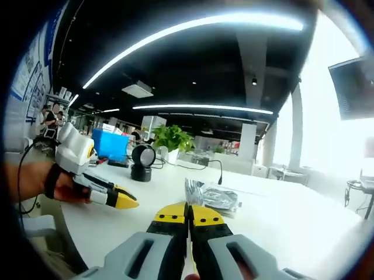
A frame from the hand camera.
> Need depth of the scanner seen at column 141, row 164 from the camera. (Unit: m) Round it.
0.40
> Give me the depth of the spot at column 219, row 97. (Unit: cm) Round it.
365
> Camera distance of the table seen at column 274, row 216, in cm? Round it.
25
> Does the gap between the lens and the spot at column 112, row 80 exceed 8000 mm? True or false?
false
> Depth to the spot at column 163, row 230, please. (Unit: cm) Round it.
6
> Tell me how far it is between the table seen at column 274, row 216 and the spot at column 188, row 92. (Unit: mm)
3939
